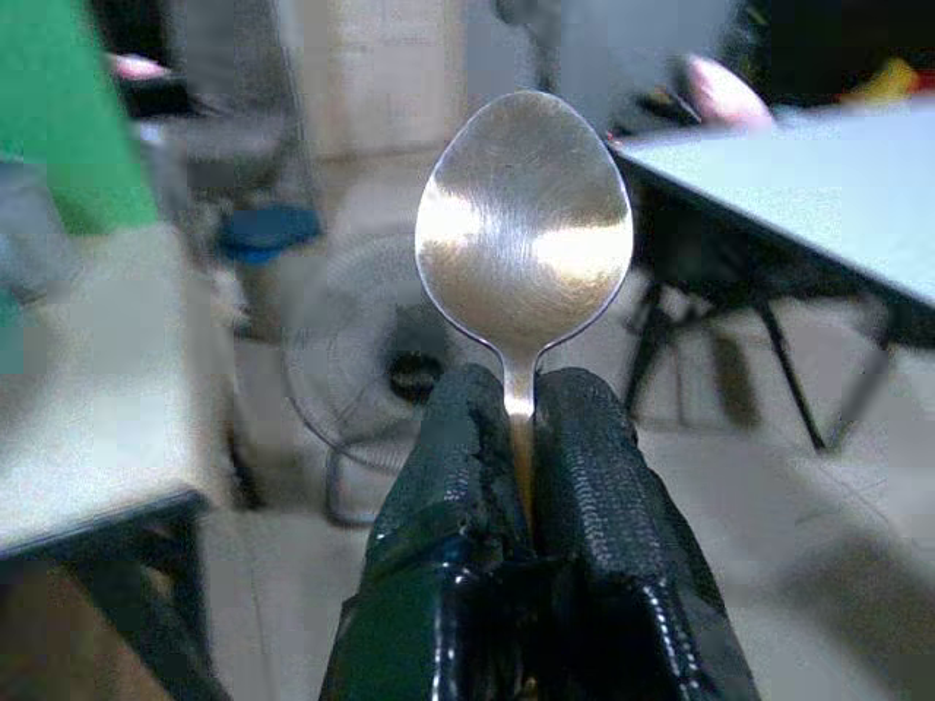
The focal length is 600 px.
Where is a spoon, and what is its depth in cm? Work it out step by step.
Location: (523, 246)
Endpoints: (415, 259), (588, 327)
Size in pixels = sqrt((588 - 415)^2 + (327 - 259)^2) = 186 px
Physical size: about 3.6 cm
Depth = focal length * physical size / size in pixels = 600 * 3.6 / 186 = 11.6 cm
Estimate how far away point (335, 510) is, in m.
1.014
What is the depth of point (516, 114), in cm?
12.0
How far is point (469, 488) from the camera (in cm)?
6.4
